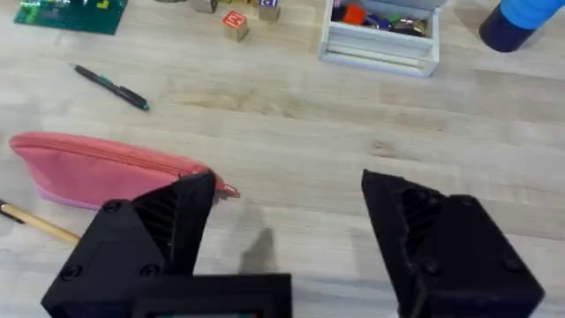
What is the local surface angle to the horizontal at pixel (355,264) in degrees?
0
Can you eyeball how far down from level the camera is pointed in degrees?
69
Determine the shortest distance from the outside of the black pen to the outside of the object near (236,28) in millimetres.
166
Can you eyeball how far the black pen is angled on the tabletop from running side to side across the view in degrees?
30
